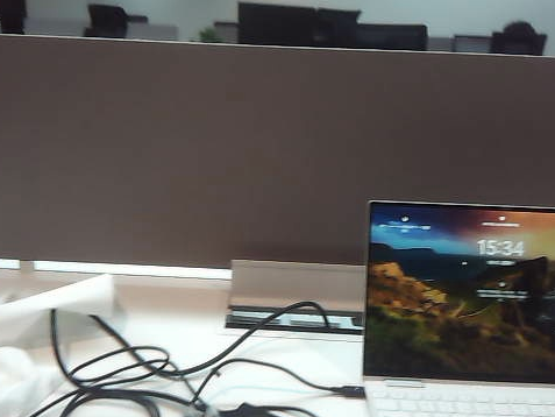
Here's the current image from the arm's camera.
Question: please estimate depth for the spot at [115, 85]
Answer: Depth: 70.1 centimeters.

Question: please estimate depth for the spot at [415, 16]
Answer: Depth: 457.2 centimeters.

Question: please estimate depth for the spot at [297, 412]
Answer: Depth: 53.4 centimeters.

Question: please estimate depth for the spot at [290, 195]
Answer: Depth: 75.1 centimeters.

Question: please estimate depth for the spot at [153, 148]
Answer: Depth: 72.9 centimeters.

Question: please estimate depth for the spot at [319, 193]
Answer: Depth: 75.0 centimeters.

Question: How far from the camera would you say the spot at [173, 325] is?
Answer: About 67.7 centimeters.

